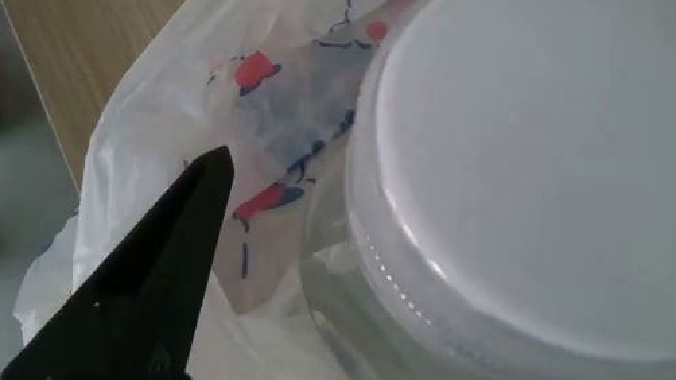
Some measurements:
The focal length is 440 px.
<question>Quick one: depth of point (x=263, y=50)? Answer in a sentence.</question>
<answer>I'd say 0.25 m.</answer>
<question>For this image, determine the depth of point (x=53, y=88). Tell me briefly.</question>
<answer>Estimated at 0.25 m.</answer>
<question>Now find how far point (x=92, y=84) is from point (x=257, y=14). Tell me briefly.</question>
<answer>Roughly 0.10 m in a straight line.</answer>
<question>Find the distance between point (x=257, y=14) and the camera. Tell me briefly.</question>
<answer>Roughly 0.25 m.</answer>
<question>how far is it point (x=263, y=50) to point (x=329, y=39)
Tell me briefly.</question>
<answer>0.04 m</answer>
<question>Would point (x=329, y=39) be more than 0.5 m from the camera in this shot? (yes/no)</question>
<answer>No.</answer>
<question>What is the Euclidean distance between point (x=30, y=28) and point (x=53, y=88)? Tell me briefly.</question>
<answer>0.05 m or so.</answer>
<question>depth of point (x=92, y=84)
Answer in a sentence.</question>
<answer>The camera is 0.25 m from point (x=92, y=84).</answer>
